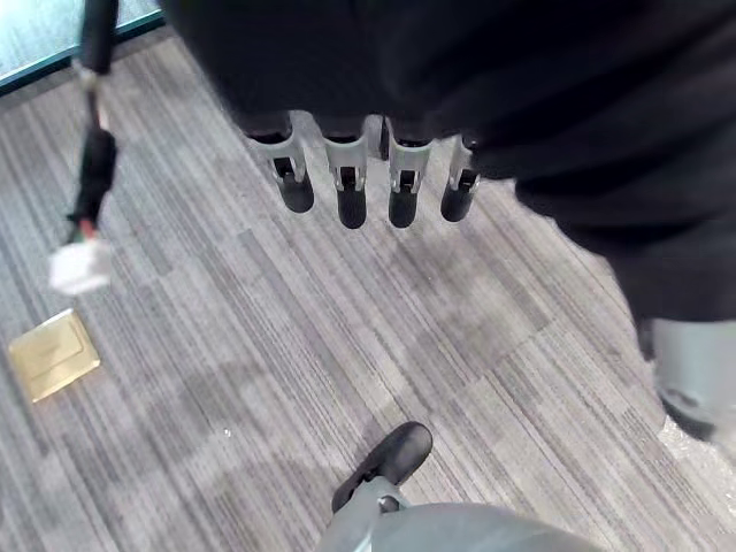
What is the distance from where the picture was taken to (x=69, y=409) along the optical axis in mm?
567

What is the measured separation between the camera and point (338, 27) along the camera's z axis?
0.07 m

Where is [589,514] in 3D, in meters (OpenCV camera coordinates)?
(0.330, 0.338, 0.560)

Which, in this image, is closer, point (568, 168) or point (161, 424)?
point (568, 168)

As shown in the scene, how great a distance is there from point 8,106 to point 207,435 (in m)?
0.75

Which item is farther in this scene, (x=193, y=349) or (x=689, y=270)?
(x=193, y=349)

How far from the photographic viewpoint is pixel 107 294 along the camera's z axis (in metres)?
0.61

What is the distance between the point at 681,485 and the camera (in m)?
0.57

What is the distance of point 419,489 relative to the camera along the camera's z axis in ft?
1.84

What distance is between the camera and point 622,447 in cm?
58.6

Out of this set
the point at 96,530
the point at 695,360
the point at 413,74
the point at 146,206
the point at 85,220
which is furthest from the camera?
the point at 146,206

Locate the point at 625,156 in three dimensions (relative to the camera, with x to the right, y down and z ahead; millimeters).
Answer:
(46, -26, 67)

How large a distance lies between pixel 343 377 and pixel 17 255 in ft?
1.99

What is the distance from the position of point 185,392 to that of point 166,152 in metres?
0.44

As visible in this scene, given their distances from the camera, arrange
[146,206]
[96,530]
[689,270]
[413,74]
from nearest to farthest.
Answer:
[413,74], [689,270], [96,530], [146,206]

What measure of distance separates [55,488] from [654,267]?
77.0 centimetres

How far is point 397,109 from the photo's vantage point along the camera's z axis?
7.9 centimetres

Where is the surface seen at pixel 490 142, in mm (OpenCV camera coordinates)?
(23, -31, 73)

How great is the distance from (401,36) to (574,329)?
2.223 ft

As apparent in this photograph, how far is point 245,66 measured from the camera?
0.07 metres

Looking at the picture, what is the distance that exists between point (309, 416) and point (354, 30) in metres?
0.58

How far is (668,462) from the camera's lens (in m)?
0.58
